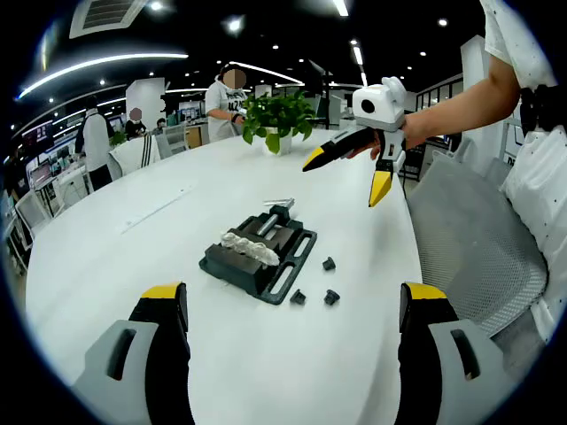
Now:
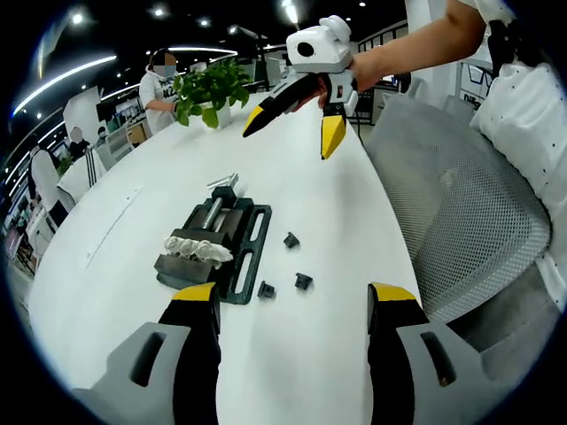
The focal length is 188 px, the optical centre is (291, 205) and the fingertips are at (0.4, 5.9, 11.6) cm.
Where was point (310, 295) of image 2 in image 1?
[335, 309]
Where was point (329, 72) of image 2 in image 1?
[384, 129]
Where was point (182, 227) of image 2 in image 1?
[237, 228]
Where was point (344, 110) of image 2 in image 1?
[392, 167]
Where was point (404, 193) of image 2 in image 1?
[432, 246]
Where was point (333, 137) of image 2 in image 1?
[381, 190]
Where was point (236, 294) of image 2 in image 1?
[272, 294]
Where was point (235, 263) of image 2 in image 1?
[277, 270]
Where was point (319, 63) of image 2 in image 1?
[377, 120]
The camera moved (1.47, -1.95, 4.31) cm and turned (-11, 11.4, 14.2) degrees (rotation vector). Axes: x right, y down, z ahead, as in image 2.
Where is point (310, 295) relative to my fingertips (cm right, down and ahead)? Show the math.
Match in image 1: (335, 309)
Lens distortion: too large to triangulate
Estimated depth ≈ 17.8 cm
Right of the camera ≈ 2.0 cm
Down from the camera ≈ 9.3 cm
Offset = (right, down, depth) - fingertips = (2.0, 9.3, 17.8) - (0.4, 5.9, 11.6) = (1.6, 3.4, 6.2) cm
Between the fingers? no
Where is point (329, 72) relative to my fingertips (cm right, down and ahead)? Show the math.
Match in image 1: (384, 129)
Lens distortion: too large to triangulate
Estimated depth ≈ 19.3 cm
Right of the camera ≈ 4.9 cm
Down from the camera ≈ -17.2 cm
Offset = (right, down, depth) - fingertips = (4.9, -17.2, 19.3) - (0.4, 5.9, 11.6) = (4.5, -23.1, 7.7) cm
Between the fingers? no
